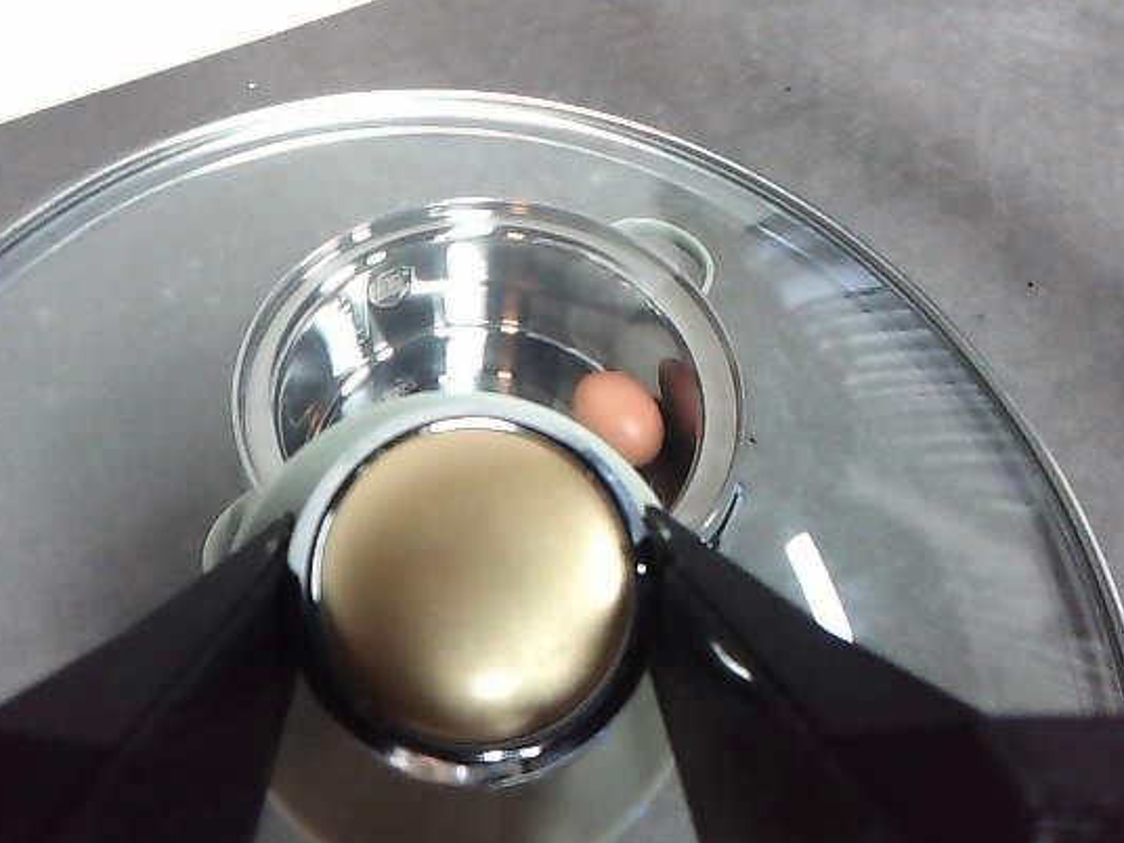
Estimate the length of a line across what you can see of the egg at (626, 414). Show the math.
Real size ~ 5.6 cm
Edges: (581, 379), (662, 443)
Apparent size = sqrt((662 - 581)**2 + (443 - 379)**2) = 103 px
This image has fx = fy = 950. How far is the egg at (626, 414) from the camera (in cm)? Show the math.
Depth = focal length * real size / apparent size = 950 * 5.6 / 103 = 51.7 cm
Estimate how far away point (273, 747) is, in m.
0.11
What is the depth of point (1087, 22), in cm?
85.9
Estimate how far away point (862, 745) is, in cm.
7.2
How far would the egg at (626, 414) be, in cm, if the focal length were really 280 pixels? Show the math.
Depth = focal length * real size / apparent size = 280 * 5.6 / 103 = 15.2 cm
